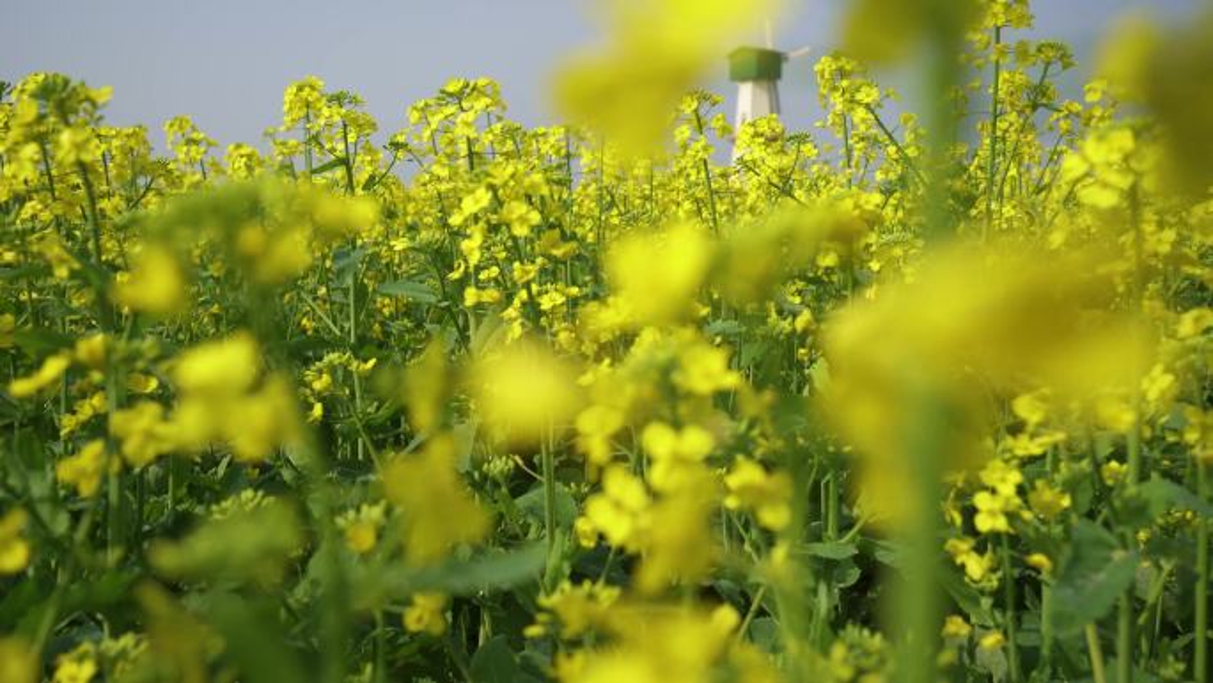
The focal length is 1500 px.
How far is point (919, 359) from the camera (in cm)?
69.9
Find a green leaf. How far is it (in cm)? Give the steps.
Location: (481, 572)
Endpoints: (398, 588), (547, 557)
Apparent size = √((547 - 398)² + (588 - 557)²) = 152 px
Real size ≈ 9.3 cm
Depth = focal length · real size / apparent size = 1500 · 9.3 / 152 = 91.8 cm
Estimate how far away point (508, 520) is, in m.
1.586
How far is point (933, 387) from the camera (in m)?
0.696
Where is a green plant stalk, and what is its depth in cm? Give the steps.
Location: (993, 133)
Endpoints: (985, 238), (999, 27)
Apparent size = √((999 - 985)² + (238 - 27)²) = 211 px
Real size ≈ 24.3 cm
Depth = focal length · real size / apparent size = 1500 · 24.3 / 211 = 172.7 cm
